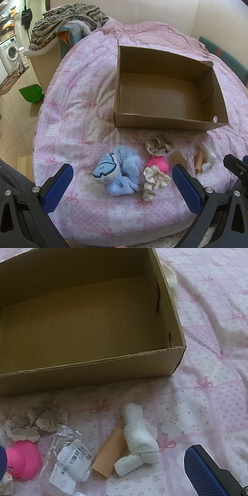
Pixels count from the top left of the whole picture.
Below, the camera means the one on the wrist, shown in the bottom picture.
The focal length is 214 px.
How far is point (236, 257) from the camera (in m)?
0.408
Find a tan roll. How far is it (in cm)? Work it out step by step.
Location: (110, 453)
Edges: (102, 445), (120, 457)
Size in pixels = √((120 − 102)² + (457 − 445)²) = 22 px
Physical size ≈ 2.2 cm
Depth = focal length × physical size / size in pixels = 214 × 2.2 / 22 = 21.4 cm
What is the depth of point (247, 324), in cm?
27.6
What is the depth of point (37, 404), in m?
0.284
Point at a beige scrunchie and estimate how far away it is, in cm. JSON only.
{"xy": [36, 419], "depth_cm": 25.5}
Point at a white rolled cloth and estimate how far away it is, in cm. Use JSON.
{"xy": [138, 440], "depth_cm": 19.0}
